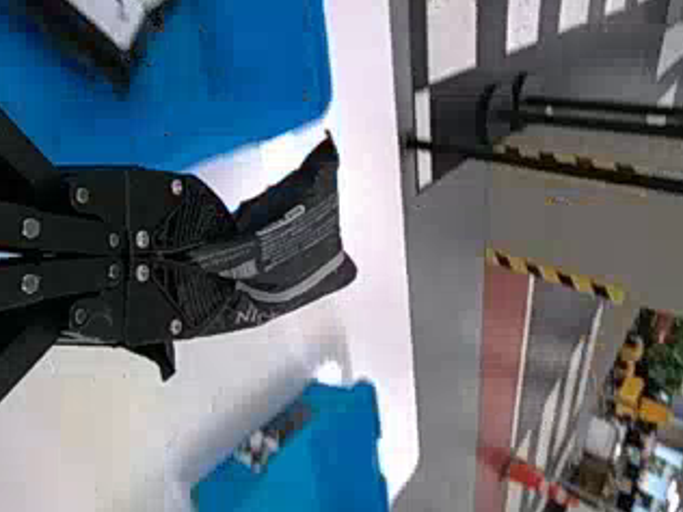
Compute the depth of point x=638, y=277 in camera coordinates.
Roughly 220.7 cm.
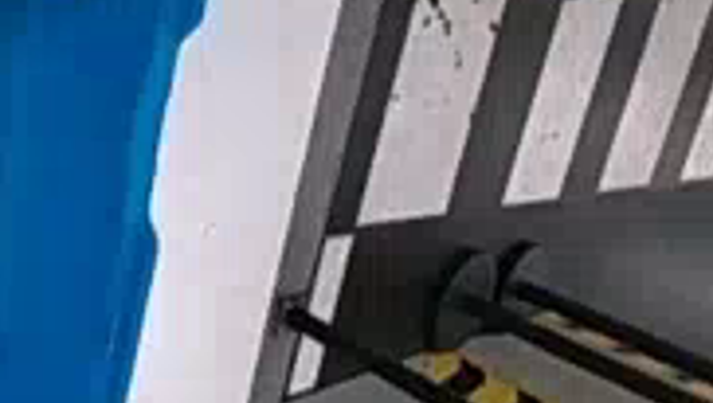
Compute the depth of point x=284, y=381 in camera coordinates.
Roughly 201.4 cm.
